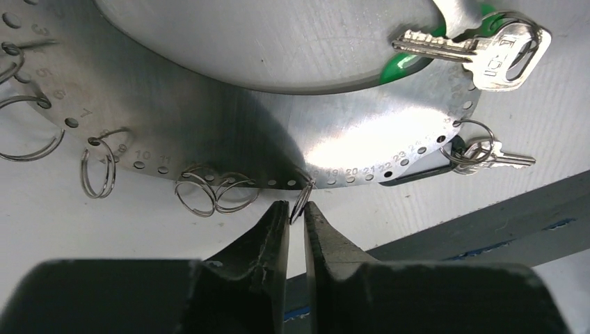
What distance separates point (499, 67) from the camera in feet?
0.37

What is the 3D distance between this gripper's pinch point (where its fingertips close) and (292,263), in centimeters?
6.4

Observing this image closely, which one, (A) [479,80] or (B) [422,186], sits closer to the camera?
(A) [479,80]

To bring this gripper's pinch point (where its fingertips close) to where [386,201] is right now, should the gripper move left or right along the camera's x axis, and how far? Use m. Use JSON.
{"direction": "right", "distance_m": 0.051}

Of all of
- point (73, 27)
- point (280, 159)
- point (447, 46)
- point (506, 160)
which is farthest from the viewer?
point (506, 160)

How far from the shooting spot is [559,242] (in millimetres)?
253

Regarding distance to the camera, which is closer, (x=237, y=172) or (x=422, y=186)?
(x=237, y=172)

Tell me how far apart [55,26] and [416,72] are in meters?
0.12

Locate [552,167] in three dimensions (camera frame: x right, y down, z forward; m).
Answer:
(0.152, -0.001, 0.179)

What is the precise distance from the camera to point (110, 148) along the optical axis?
11.4cm

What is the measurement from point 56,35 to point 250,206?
99 millimetres

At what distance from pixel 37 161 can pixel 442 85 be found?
0.16 meters

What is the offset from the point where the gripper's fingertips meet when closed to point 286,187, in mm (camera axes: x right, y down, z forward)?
(-4, -10, -5)

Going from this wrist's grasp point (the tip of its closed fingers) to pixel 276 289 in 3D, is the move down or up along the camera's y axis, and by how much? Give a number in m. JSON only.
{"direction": "down", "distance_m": 0.018}

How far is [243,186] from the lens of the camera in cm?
13.8

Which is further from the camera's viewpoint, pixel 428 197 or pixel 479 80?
pixel 428 197

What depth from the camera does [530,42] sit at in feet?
0.36

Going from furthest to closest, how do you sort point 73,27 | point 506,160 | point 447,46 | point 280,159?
point 506,160 > point 280,159 > point 447,46 > point 73,27

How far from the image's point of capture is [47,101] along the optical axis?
9.9 cm

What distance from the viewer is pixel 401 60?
0.371ft

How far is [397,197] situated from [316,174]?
5.7 centimetres

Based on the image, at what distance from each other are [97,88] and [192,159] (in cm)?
4.1

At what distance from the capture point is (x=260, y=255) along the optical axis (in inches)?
3.19

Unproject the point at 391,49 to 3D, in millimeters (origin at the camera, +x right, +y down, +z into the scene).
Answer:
(34, -44, 111)

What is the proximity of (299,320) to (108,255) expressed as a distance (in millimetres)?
165

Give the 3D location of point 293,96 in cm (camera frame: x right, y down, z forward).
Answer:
(-0.2, -2.8, 11.4)

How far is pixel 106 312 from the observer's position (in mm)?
30
